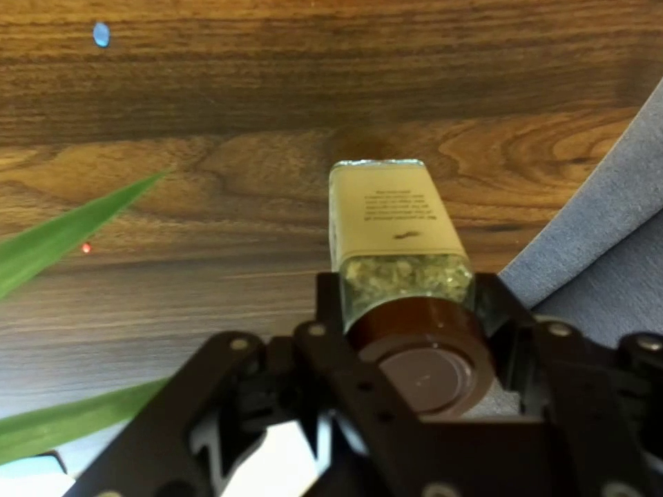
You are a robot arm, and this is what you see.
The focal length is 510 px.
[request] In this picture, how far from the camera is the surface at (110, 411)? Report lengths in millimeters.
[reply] Around 333 millimeters.
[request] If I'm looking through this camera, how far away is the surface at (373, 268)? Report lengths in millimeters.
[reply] Around 155 millimeters.
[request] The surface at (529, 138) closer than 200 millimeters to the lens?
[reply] No.
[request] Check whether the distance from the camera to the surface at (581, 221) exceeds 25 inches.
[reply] Yes.
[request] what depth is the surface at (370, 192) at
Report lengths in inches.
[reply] Around 7.5 inches.
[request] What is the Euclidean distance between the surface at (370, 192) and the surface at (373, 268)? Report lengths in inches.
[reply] Around 1.8 inches.
